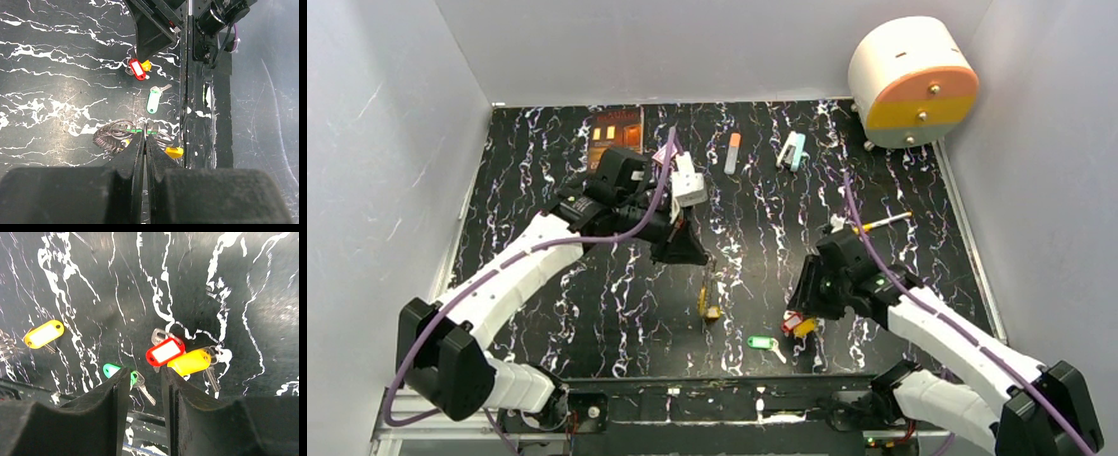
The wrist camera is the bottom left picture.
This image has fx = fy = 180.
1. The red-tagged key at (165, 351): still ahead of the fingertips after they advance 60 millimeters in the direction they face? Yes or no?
no
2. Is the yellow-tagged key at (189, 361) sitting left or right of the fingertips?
right
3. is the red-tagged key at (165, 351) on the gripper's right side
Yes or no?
yes
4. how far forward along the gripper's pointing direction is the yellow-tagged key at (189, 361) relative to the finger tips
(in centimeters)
2.1 centimeters
